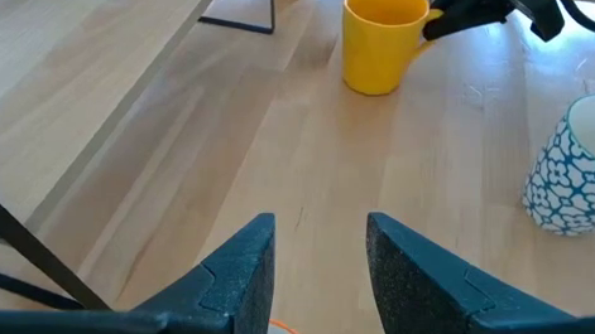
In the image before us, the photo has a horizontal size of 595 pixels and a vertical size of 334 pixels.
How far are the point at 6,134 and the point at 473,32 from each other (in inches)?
21.63

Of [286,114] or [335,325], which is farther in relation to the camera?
[286,114]

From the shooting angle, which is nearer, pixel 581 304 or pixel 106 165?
pixel 581 304

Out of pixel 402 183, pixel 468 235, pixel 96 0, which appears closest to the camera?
pixel 96 0

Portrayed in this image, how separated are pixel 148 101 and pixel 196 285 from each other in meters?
0.445

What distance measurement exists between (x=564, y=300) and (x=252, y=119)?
334 millimetres

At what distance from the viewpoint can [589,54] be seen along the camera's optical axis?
1.752 ft

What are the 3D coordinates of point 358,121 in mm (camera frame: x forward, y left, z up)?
(458, -67, 51)

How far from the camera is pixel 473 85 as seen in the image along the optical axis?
1.629 feet

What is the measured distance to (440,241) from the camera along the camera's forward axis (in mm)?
372

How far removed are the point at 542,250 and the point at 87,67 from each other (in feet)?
1.319

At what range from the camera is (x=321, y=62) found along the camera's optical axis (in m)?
0.517

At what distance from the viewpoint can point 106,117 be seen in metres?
0.254

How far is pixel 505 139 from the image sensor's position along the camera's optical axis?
1.463 ft

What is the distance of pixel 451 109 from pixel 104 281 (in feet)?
1.308

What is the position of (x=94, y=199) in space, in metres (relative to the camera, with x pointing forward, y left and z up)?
(0.390, 0.198, -0.032)

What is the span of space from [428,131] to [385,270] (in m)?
0.385

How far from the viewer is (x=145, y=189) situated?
0.398 m

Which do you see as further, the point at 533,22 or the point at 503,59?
the point at 503,59

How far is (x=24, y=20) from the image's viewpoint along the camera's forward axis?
12.43 inches

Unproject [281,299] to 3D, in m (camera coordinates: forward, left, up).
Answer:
(0.337, 0.014, -0.108)

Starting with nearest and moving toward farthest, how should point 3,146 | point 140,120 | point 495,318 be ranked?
point 495,318 → point 3,146 → point 140,120

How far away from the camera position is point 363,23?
1.339 ft
